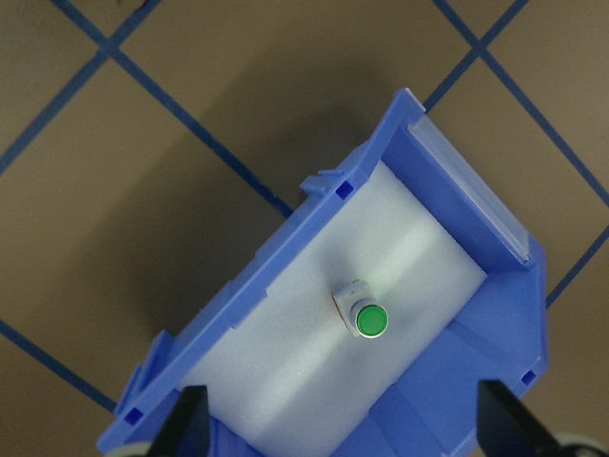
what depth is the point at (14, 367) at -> 38.5 centimetres
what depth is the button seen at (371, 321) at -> 38.1 centimetres
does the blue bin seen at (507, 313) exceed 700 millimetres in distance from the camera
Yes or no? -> no
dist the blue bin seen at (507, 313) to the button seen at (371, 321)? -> 12.0 centimetres
